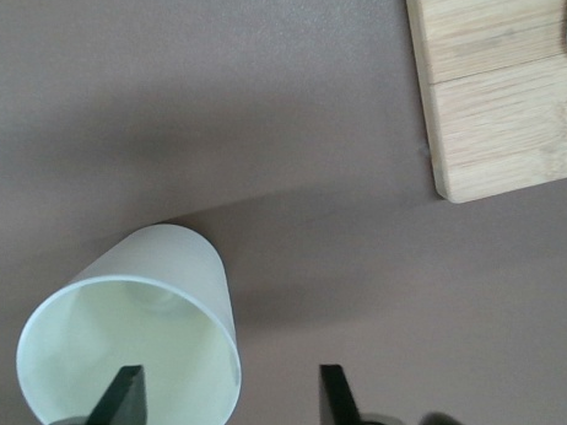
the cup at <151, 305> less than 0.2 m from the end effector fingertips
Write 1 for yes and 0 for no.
1

